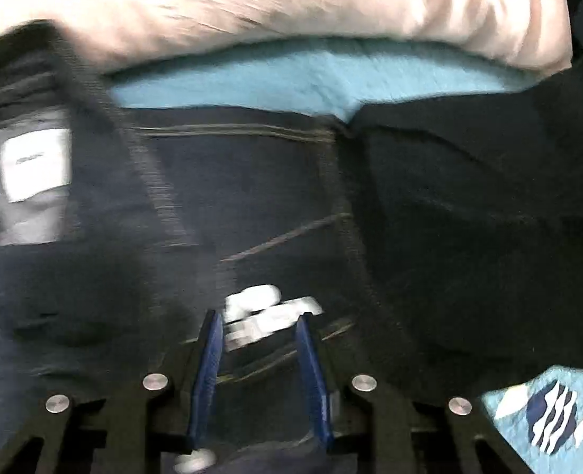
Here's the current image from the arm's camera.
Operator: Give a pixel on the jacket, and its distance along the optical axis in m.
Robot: (247, 195), 0.197 m
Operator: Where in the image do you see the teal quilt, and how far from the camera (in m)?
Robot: (227, 79), 0.236 m
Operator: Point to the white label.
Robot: (35, 166)
